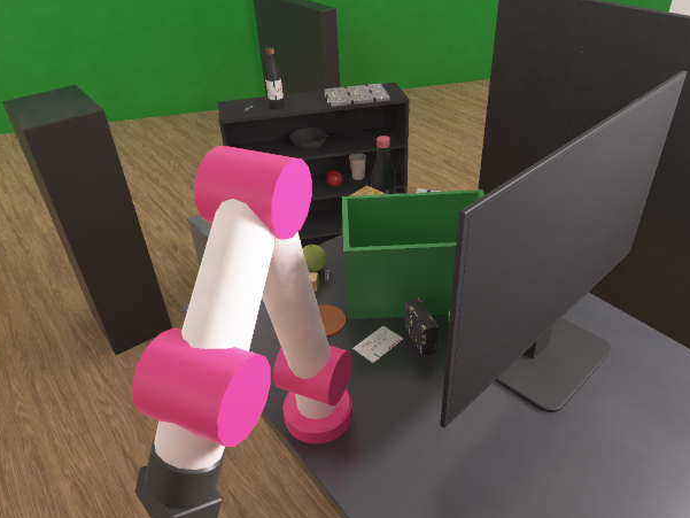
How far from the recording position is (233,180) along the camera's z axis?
56.7cm

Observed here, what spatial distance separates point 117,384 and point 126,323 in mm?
241

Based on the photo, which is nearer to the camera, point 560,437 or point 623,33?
point 560,437

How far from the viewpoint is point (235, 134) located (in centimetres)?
244.3

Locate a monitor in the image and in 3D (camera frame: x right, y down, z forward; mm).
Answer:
(549, 259), at (304, 0, 827)

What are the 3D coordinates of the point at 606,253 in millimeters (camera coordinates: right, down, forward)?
(482, -11, 1021)

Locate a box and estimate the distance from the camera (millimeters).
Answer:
(421, 326), 1006 millimeters

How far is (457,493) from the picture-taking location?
821mm

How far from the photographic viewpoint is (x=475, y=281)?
2.243ft

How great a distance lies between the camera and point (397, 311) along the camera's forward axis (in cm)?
112.2

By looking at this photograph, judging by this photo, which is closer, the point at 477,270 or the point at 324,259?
the point at 477,270

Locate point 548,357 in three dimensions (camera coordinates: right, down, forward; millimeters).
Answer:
(369, 179, 1010)

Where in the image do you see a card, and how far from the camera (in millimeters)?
(378,343), 1071 millimeters

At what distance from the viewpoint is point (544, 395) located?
942mm

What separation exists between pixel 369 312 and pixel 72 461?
4.556 feet

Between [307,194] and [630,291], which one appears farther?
[630,291]

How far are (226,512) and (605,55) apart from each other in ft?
5.355

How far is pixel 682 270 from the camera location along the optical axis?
1234mm

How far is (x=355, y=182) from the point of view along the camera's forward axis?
2556 mm

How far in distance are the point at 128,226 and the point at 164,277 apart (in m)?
0.682
